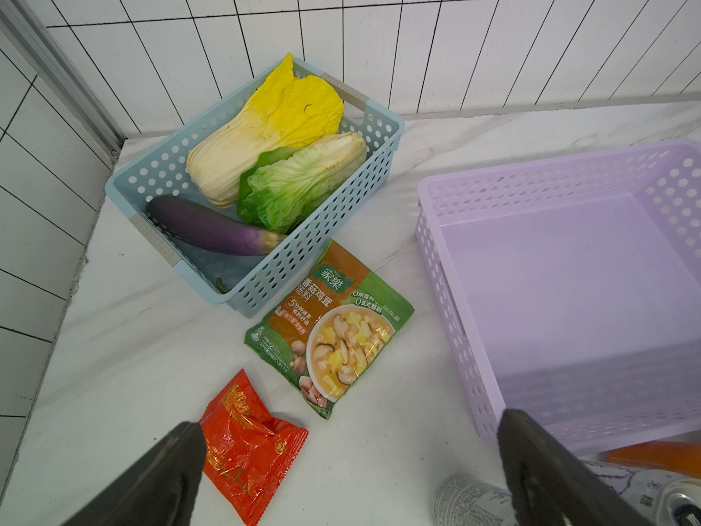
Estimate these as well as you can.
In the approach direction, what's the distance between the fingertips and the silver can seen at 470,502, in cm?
Looks like 4.7 centimetres.
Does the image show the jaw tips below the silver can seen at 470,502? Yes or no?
No.
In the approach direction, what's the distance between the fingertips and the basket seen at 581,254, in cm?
Looks like 26.8 centimetres.
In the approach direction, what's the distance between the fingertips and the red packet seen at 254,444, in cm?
Looks like 10.9 centimetres.
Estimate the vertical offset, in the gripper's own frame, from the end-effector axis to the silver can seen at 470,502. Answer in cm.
The up/down move of the end effector in its own frame that lines it up with the silver can seen at 470,502 is 13.7 centimetres down.
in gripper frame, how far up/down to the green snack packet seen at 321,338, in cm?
It's 12.2 centimetres down in the gripper's frame.
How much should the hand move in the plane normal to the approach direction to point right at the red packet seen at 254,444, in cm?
Shift 7.4 centimetres to the left and 17.2 centimetres down.
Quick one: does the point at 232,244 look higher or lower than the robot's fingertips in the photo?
In the photo, the point at 232,244 appears higher than the robot's fingertips.
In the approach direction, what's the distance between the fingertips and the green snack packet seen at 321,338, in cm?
Looks like 18.7 centimetres.
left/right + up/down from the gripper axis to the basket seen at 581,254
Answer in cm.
The in-plane displacement from the gripper axis to the basket seen at 581,254 amounts to 30.4 centimetres to the right and 6.7 centimetres down.
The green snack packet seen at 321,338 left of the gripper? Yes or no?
Yes.
